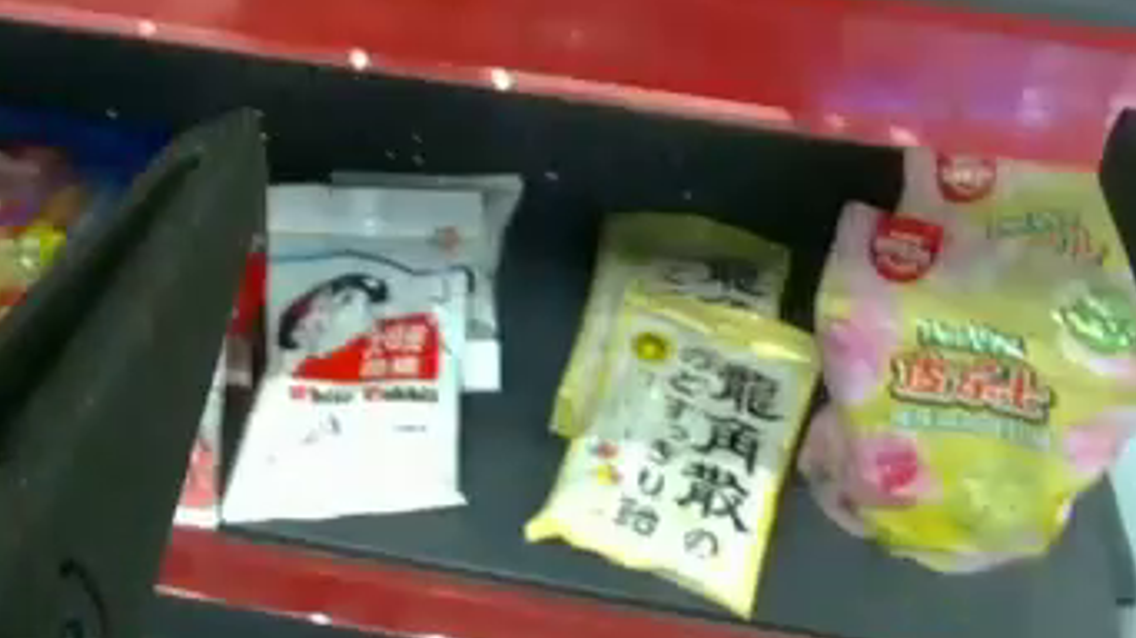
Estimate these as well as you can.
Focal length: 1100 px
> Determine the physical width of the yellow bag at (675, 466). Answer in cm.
11.9
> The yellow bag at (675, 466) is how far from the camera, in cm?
65.1
